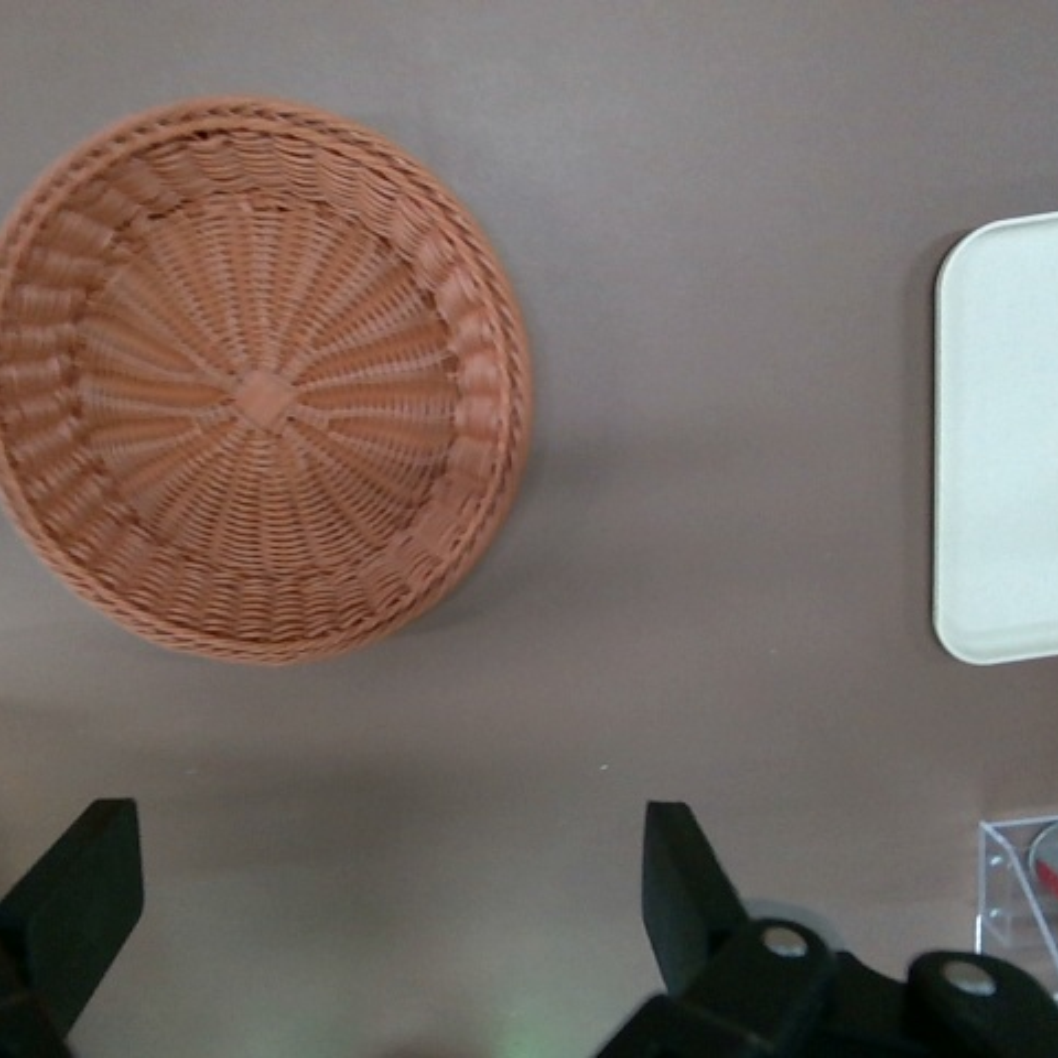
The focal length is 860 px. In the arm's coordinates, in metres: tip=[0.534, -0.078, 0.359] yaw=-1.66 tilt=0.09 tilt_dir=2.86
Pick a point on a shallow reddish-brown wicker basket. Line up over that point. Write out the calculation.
Shallow reddish-brown wicker basket: pixel (247, 358)
Where the gripper would land: (447, 483)
Offset right in the picture: about -0.113 m
Offset up in the picture: about 0.071 m
Picture right, in the arm's axes = (cos(yaw), sin(yaw)) = (cos(-1.66), sin(-1.66)) = (-0.089, -0.996)
Picture up, in the arm's axes = (-sin(yaw), cos(yaw)) = (0.996, -0.089)
Move = offset right * picture right + offset up * picture up = -0.113 * (-0.089, -0.996) + 0.071 * (0.996, -0.089) = (0.081, 0.106) m
Goal = tip + move = (0.534, -0.078) + (0.081, 0.106) = (0.615, 0.028) m
Distance to move = sqrt(0.081^2 + 0.106^2) = 0.133 m
Lined up before moving (within 0.02 m)? 0.133 >= 0.02, so no
